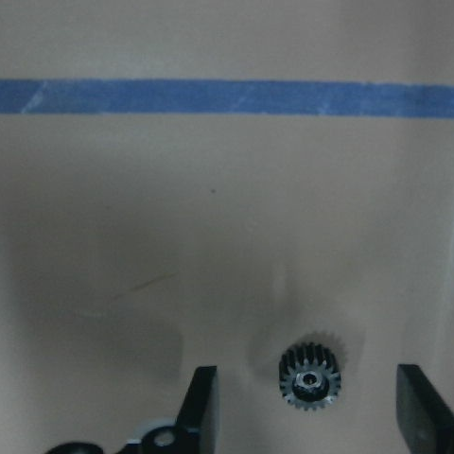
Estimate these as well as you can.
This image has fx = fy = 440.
Using the gripper's own axes, the move from the fingertips to the bearing gear at (309, 379) is 1 mm to the right, 2 mm up and 0 mm forward.
